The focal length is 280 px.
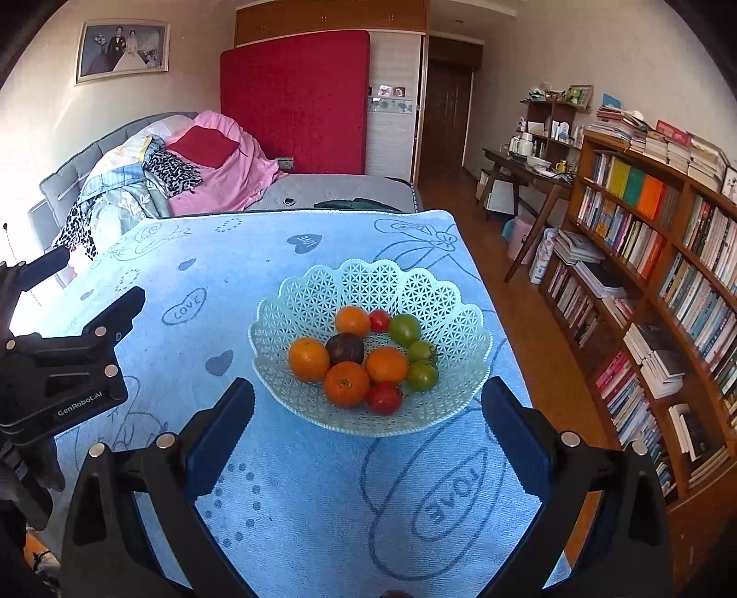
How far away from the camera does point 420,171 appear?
157.41 inches

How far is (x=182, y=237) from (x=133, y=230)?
9.30 inches

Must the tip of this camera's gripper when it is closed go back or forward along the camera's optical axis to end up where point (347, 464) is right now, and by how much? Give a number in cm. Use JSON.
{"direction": "forward", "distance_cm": 6.7}

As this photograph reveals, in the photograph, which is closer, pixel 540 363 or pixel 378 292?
pixel 378 292

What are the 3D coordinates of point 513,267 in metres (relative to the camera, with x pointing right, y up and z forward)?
(0.974, 0.223, 1.678)

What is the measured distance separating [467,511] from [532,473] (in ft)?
0.500

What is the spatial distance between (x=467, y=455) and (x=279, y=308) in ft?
0.744

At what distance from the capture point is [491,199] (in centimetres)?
248.6

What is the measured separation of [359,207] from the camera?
110.9cm

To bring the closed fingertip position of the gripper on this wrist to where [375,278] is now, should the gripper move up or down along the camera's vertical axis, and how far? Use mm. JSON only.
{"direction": "up", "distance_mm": 64}

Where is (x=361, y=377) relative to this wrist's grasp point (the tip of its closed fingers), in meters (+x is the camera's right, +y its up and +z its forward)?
(-0.004, -0.026, 0.097)

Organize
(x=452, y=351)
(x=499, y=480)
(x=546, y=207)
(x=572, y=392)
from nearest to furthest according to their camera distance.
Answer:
(x=499, y=480)
(x=452, y=351)
(x=572, y=392)
(x=546, y=207)

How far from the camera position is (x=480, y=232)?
93.20 inches

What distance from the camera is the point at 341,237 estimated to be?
1.638ft

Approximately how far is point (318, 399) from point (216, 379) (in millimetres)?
119

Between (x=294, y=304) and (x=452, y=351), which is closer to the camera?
(x=452, y=351)

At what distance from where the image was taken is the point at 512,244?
2.006m

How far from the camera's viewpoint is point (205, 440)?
68mm

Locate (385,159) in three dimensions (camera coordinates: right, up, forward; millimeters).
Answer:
(240, 1696, 3083)

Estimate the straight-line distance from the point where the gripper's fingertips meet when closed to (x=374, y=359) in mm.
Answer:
115

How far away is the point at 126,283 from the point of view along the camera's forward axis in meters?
0.375

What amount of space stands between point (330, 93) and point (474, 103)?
10.268 ft

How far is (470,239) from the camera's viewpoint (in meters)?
2.229

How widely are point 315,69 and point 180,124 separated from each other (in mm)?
1565

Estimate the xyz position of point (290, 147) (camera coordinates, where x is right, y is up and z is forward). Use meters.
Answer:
(-0.828, 1.719, 2.755)

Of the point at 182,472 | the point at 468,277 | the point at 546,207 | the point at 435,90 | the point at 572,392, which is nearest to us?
the point at 182,472

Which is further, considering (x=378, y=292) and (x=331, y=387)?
(x=378, y=292)
